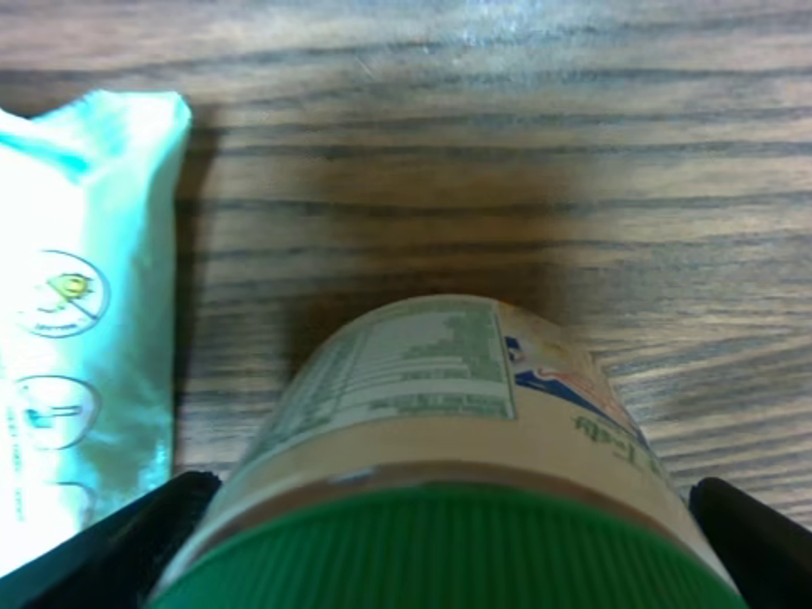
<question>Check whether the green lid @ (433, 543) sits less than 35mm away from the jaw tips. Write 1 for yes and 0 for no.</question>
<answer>0</answer>
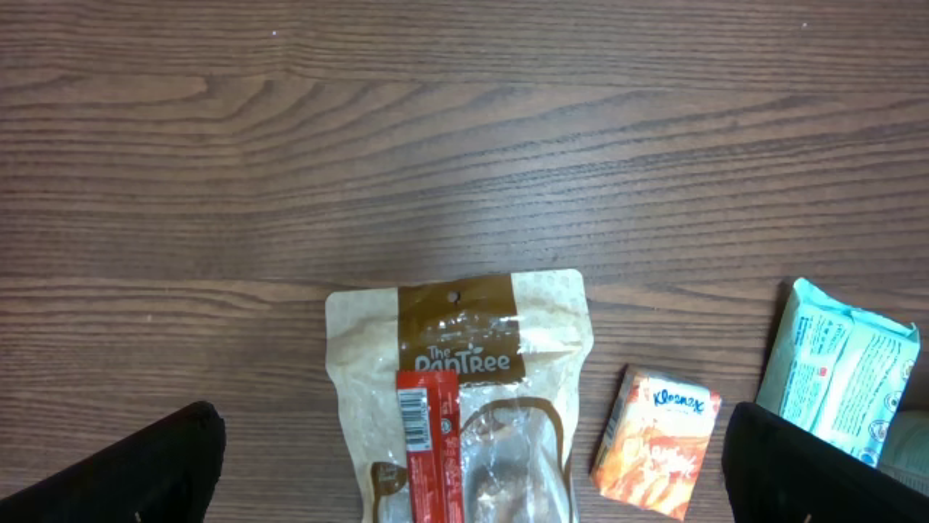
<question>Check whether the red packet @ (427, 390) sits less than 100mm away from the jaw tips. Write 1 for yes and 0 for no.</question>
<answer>0</answer>
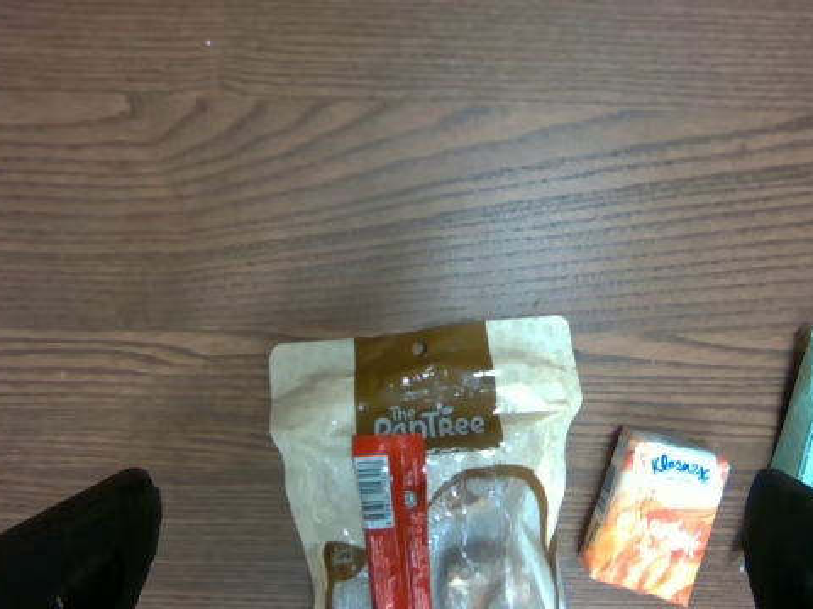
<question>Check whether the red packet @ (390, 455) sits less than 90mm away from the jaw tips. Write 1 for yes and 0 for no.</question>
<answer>0</answer>
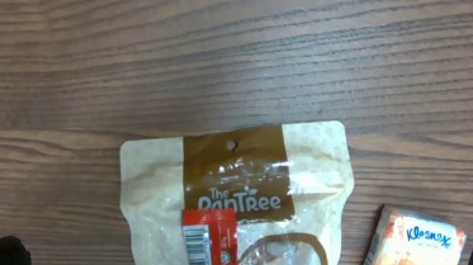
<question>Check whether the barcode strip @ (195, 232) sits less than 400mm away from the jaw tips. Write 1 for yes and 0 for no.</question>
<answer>1</answer>
